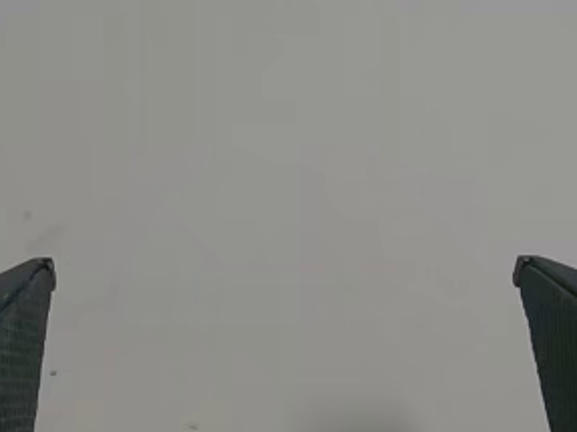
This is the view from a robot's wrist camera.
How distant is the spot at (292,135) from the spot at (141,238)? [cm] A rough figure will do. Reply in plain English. 6 cm
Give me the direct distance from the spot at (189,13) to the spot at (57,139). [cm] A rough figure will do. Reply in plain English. ~10 cm
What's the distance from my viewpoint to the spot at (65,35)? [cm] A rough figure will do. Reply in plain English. I'd estimate 30 cm.
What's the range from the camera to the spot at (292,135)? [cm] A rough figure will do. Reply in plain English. 25 cm.
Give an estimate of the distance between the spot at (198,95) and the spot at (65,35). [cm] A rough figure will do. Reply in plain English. That's roughly 7 cm.
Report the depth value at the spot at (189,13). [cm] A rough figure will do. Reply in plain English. 32 cm, roughly.
